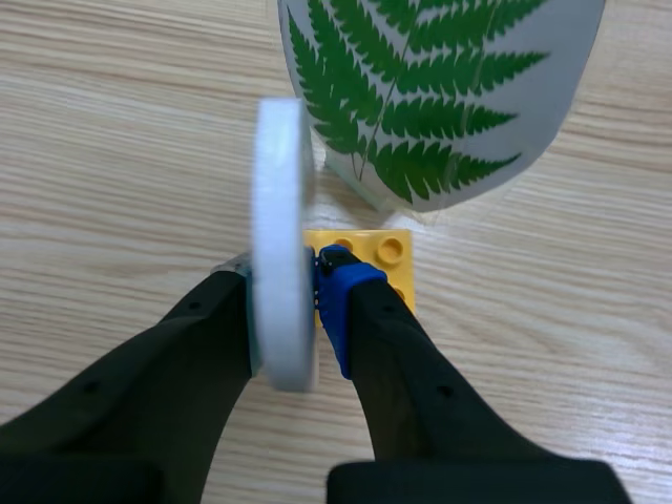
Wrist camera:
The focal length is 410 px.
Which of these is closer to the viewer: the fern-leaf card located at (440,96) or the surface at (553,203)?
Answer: The closer one is the fern-leaf card located at (440,96).
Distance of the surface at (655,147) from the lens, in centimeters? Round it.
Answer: About 19 cm from the camera.
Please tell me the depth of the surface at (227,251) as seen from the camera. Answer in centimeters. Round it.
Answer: Around 17 cm.
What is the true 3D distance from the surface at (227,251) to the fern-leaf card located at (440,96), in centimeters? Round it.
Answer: 10 cm or so.
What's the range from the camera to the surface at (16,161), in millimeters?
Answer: I'd estimate 171 mm.
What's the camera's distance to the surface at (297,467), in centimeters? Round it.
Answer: 15 cm, roughly.
